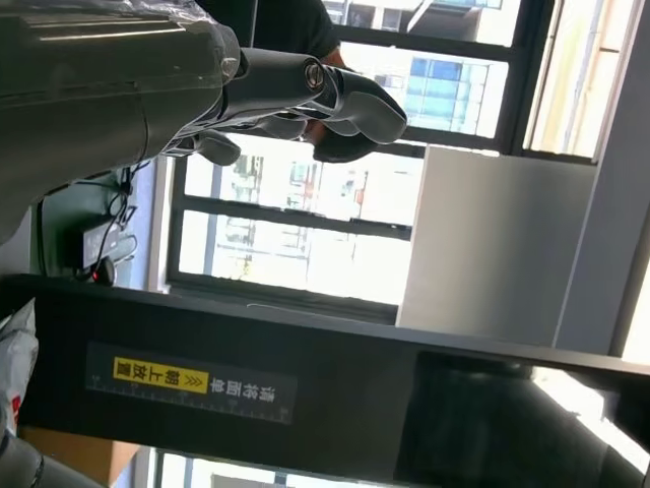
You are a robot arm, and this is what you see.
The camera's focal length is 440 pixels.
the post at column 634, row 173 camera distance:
1.8 meters.
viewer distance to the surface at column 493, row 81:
2.1 meters.
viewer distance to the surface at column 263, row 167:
2.2 meters.
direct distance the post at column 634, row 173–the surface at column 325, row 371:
1.8 meters.
